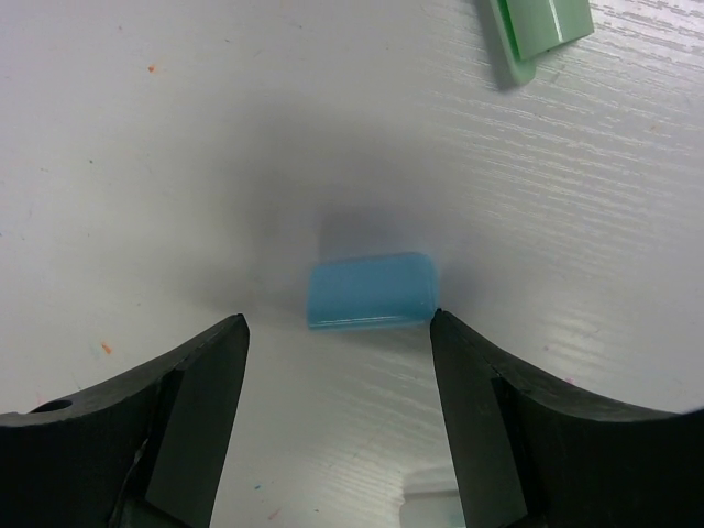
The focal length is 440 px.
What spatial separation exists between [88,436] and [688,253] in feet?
0.50

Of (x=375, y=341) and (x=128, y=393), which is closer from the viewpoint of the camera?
(x=128, y=393)

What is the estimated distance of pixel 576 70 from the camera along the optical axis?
116 millimetres

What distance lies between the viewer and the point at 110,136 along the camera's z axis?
0.15m

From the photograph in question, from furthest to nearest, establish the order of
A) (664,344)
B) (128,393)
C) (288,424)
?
(288,424), (664,344), (128,393)

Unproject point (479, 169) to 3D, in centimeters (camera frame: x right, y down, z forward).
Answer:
(3.7, -2.9, 12.9)

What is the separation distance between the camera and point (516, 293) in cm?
14.0

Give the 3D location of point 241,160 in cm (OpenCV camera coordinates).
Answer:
(-3.7, -3.5, 14.2)

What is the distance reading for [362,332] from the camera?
155 millimetres

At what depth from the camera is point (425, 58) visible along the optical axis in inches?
4.79

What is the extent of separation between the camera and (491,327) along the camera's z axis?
145 millimetres

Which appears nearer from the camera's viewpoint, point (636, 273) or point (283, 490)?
point (636, 273)

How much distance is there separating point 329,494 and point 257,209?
0.12 metres

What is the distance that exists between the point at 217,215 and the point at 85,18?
7.3 cm

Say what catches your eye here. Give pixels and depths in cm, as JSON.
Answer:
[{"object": "blue cap", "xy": [372, 289], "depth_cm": 14.0}]

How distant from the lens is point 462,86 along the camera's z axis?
12.2 cm

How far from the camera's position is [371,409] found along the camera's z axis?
0.543ft
